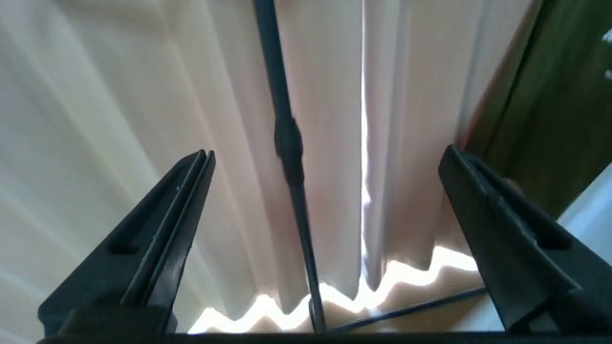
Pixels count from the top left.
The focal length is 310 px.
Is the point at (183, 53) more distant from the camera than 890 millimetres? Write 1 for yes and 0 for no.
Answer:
0
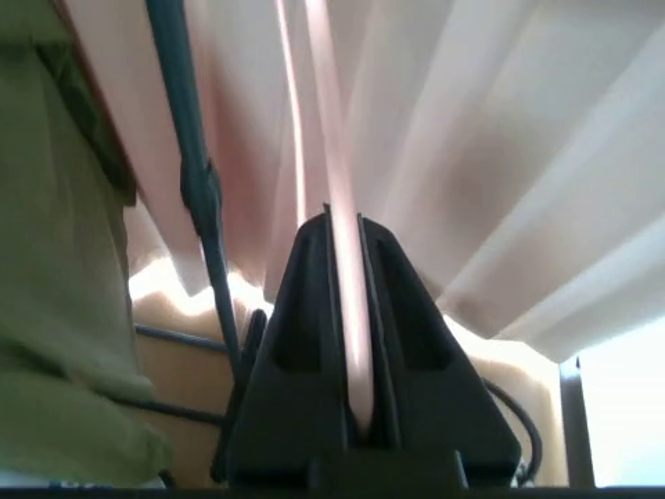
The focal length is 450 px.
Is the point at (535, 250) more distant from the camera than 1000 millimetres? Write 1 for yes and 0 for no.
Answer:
0
